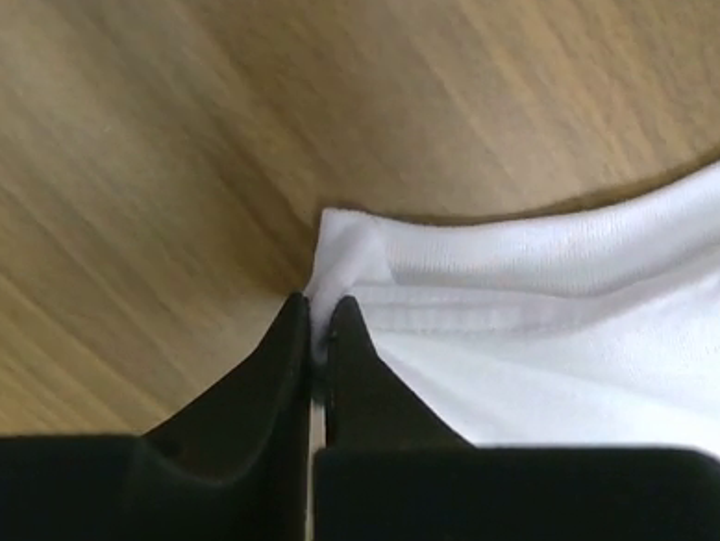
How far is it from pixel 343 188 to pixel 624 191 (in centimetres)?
6.0

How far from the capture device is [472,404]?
171 mm

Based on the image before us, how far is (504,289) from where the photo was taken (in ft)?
0.525

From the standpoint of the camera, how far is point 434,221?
15.3cm

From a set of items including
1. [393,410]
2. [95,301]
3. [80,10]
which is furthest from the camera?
[95,301]

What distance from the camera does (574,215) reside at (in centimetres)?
15.5

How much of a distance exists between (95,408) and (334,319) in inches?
2.68

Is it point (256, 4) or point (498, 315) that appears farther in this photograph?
point (498, 315)

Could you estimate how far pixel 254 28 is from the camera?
132 millimetres

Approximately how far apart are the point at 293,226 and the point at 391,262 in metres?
0.022

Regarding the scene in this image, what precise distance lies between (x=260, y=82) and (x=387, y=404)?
0.240 ft

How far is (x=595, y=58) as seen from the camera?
14.1 centimetres

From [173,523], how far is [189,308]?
0.114 meters

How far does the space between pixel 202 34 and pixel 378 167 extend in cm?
4.3

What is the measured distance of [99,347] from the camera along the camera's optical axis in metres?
0.158

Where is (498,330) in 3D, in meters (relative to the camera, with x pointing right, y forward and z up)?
(0.031, 0.163, -0.013)

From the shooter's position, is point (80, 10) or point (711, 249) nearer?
point (80, 10)

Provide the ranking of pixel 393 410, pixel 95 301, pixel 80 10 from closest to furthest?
pixel 393 410
pixel 80 10
pixel 95 301

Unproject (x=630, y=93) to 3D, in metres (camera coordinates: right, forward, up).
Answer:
(0.055, 0.145, 0.036)

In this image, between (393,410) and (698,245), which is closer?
(393,410)

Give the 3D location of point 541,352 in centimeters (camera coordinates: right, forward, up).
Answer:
(4.1, 16.4, -1.8)

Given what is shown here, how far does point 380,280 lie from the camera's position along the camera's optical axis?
15.7cm

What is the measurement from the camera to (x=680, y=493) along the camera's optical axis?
0.033 m
